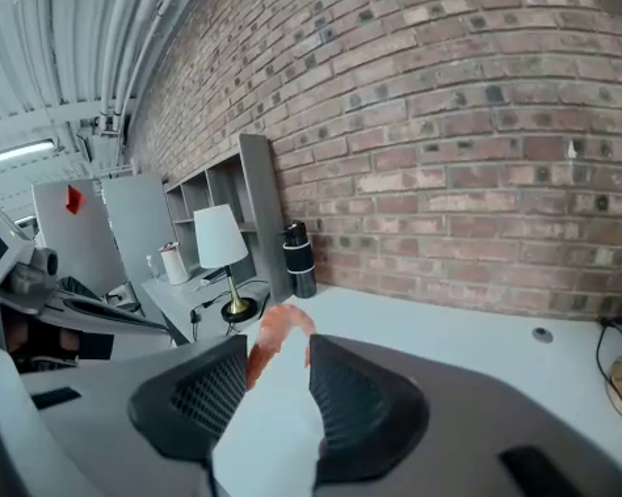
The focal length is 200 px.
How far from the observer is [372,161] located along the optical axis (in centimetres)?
50.0

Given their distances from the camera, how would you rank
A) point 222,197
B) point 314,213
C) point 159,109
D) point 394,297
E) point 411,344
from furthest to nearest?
1. point 159,109
2. point 222,197
3. point 314,213
4. point 394,297
5. point 411,344

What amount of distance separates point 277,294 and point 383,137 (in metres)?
0.611

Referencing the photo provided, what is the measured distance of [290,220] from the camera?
734 millimetres

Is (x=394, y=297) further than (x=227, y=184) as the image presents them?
No

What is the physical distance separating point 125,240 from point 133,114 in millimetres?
1955

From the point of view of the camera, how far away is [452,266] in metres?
0.469

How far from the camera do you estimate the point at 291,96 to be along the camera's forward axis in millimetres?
545

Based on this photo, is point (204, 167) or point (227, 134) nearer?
point (204, 167)

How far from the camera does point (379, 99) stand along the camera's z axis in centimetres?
42.5

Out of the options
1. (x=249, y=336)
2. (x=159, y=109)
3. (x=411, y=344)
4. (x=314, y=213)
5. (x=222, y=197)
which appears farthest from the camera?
(x=159, y=109)

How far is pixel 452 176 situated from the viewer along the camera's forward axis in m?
0.406

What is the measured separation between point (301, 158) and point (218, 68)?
0.652 m

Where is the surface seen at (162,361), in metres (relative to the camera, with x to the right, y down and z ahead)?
(-0.056, 0.045, 0.058)

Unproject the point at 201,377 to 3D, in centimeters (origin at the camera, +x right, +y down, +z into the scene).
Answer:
(-4.2, 5.3, 6.5)

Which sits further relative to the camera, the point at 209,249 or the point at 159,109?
the point at 159,109

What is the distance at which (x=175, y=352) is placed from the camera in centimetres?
6.9

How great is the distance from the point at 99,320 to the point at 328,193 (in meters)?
0.599

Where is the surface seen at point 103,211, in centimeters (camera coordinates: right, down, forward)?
(-145.0, -25.5, 93.4)

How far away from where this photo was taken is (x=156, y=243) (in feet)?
4.201

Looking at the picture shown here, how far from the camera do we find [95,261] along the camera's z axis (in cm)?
88.7

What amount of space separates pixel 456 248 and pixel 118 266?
1.873 meters

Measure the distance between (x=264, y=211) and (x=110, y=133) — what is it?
2950 millimetres
